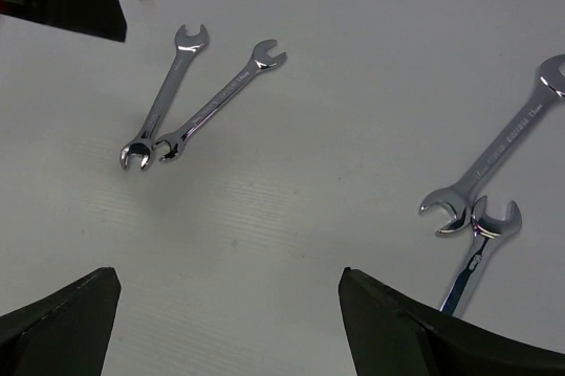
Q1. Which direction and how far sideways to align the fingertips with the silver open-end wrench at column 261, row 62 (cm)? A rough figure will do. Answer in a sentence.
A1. The side-to-side move that centers the gripper on the silver open-end wrench at column 261, row 62 is 3 cm right.

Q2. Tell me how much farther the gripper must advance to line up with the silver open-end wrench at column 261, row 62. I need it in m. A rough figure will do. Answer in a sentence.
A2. The axial distance from the jaws to the silver open-end wrench at column 261, row 62 is 0.26 m.

